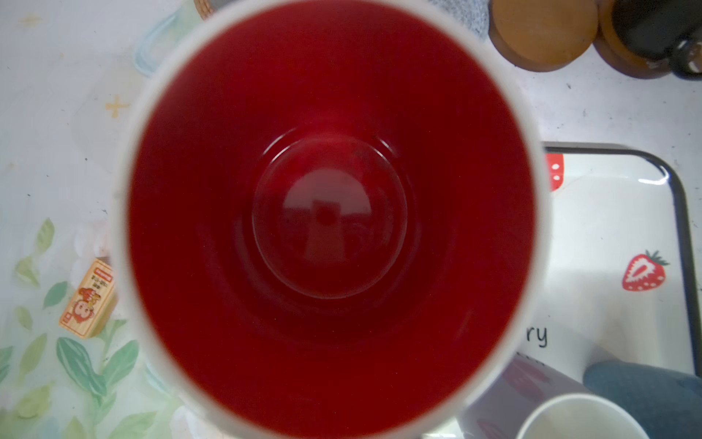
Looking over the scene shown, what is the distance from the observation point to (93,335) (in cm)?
22.3

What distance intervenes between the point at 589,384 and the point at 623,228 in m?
0.138

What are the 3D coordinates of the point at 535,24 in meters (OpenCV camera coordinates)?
(0.198, -0.179, 0.252)

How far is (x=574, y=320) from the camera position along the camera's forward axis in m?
0.227

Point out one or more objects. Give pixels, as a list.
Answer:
- red-lined mug (330, 212)

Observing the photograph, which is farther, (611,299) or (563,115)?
(563,115)

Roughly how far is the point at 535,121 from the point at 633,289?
17.2 centimetres

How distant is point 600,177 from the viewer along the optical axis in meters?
0.240

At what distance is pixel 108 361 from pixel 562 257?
43.2 centimetres

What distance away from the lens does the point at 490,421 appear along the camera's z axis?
0.160 meters

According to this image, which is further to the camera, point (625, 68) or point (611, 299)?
point (625, 68)

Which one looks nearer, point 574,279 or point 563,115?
point 574,279

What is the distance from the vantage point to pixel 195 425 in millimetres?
219

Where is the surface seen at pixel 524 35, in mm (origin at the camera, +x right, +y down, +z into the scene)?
(186, -167, 250)

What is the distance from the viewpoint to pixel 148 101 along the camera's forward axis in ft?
0.148

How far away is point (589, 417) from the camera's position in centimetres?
15.9

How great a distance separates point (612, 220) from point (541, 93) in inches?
5.28

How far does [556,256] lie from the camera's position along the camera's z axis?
9.22 inches
